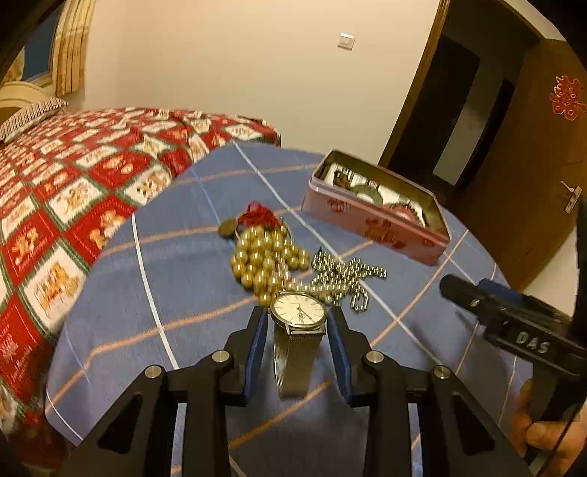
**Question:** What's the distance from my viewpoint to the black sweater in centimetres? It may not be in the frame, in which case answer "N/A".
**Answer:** N/A

